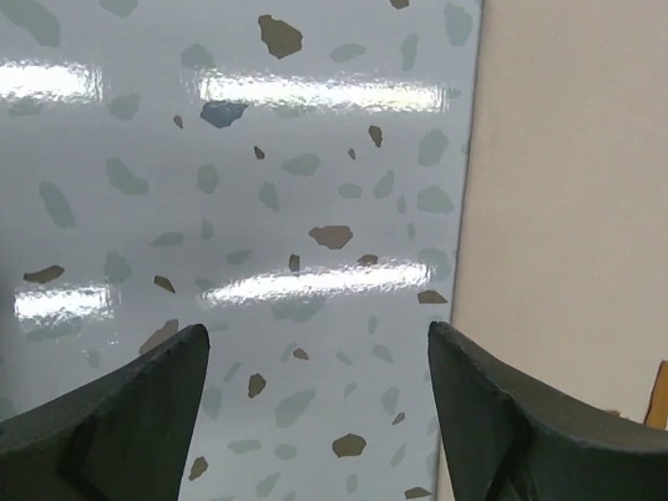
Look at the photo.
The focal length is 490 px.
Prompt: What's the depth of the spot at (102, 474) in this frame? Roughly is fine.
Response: 0.08 meters

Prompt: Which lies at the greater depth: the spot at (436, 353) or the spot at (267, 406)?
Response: The spot at (267, 406)

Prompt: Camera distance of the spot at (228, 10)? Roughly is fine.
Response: 0.19 meters

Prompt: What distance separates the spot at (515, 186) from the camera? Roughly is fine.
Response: 0.25 meters

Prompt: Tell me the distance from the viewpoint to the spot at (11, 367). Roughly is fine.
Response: 0.20 meters

